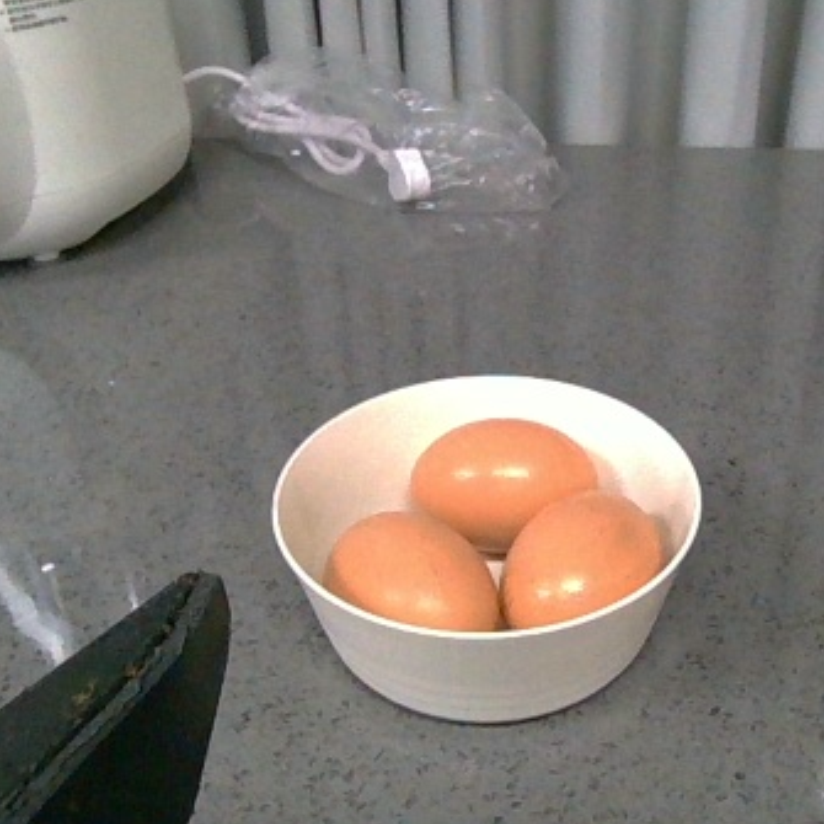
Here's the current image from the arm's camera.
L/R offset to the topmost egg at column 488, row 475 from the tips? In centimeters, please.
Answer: Approximately 2.1 centimeters left.
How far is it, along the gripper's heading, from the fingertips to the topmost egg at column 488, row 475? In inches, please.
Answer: Roughly 6.5 inches ahead of the tips.
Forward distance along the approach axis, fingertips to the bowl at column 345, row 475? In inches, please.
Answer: Roughly 6.6 inches ahead of the tips.
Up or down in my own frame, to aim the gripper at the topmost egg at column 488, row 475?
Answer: Move down.
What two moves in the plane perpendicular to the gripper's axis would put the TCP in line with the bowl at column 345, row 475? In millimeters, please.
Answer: You'd move 64 millimeters left and 101 millimeters down.
